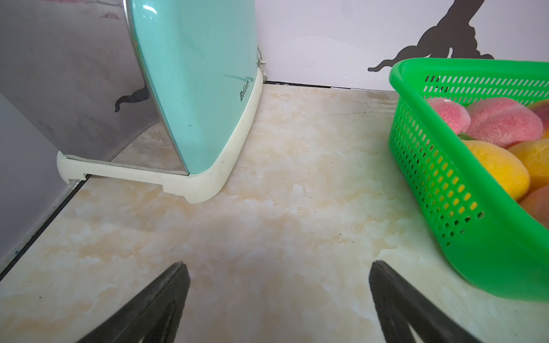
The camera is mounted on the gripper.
the spot at x=140, y=203 to the toaster at x=193, y=89 straight line:
13.5 centimetres.
the spot at x=461, y=51 → the spot at x=487, y=127 length:
27.0 centimetres.
depth at the toaster at x=193, y=89:
14.2 centimetres.
the spot at x=295, y=302 vs the spot at x=486, y=205 farther:
The spot at x=295, y=302.
